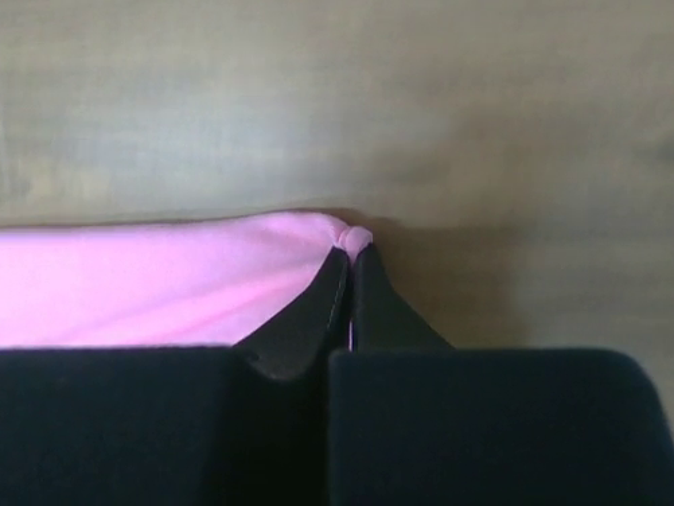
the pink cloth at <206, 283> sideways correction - Left: 4.8 cm.
